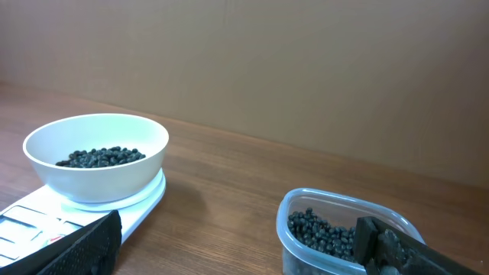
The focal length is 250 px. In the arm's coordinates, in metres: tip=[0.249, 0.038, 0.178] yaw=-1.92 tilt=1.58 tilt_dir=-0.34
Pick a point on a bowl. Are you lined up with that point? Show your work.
Bowl: at (95, 156)
Where the gripper would land if lowered straight down: below the picture
Offset right in the picture ~ -0.197 m
Offset up in the picture ~ 0.238 m
Picture right, in the arm's axes = (cos(yaw), sin(yaw)) = (cos(-1.92), sin(-1.92)) = (-0.342, -0.940)
Picture up, in the arm's axes = (-sin(yaw), cos(yaw)) = (0.940, -0.342)
Move = offset right * picture right + offset up * picture up = -0.197 * (-0.342, -0.940) + 0.238 * (0.940, -0.342) = (0.291, 0.104) m
Goal = tip + move = (0.249, 0.038) + (0.291, 0.104) = (0.540, 0.142) m
Length of the move = sqrt(0.291**2 + 0.104**2) = 0.309 m
Lined up (within 0.02 m)? 0.309 >= 0.02, so no
